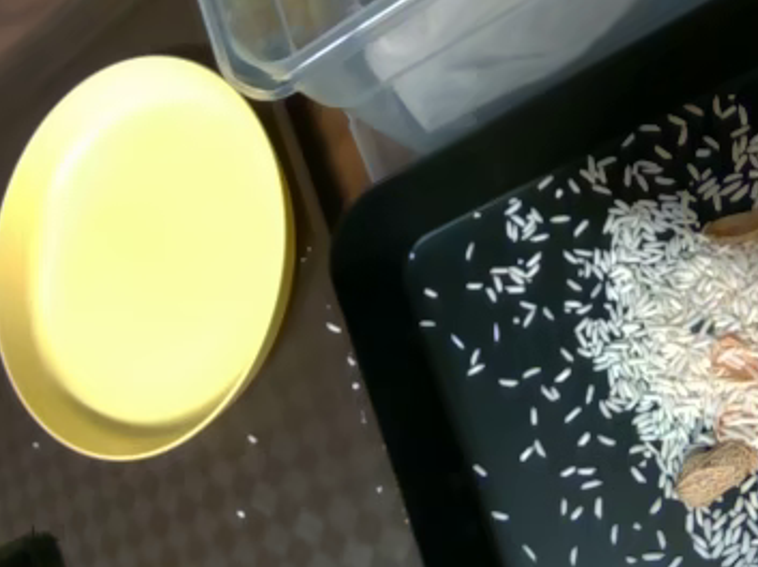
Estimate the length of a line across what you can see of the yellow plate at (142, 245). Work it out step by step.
True span: about 18.1 cm
Edge pixels: (141, 59), (141, 456)
Span in the image = 456 - 59 = 397 px
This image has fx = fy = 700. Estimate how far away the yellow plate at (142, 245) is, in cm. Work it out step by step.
Depth = focal length * true span / span in the image = 700 * 18.1 / 397 = 31.9 cm
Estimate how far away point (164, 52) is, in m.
0.34
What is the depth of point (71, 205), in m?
0.35
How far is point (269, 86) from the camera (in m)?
0.18
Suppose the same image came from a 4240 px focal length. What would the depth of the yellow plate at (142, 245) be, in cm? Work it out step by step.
Depth = focal length * true span / span in the image = 4240 * 18.1 / 397 = 193.3 cm
